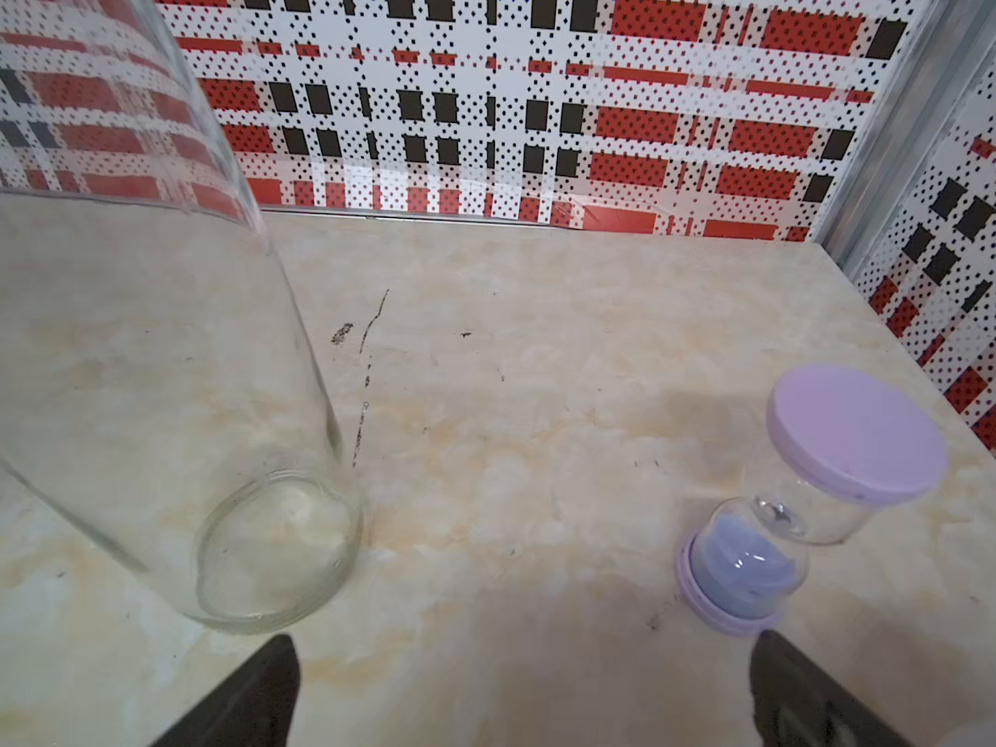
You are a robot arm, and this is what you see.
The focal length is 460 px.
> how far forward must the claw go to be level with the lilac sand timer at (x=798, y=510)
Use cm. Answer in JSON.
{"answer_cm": 4.8}
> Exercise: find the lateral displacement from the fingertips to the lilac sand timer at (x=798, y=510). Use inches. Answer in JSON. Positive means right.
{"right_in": 3.3}
